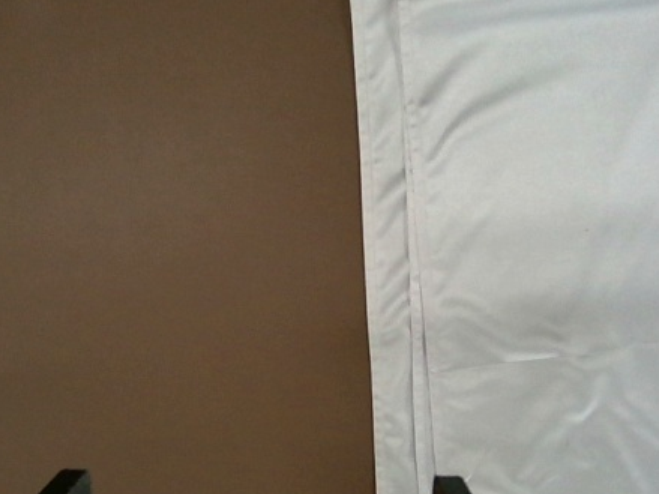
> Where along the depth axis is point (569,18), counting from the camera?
54.9 cm
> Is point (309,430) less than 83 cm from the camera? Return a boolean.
true
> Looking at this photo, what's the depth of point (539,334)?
57.0 cm
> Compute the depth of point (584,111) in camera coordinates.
55.6 cm
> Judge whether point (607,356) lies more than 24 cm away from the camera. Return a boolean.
true
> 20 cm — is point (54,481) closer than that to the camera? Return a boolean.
true
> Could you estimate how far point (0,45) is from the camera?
53.9 cm
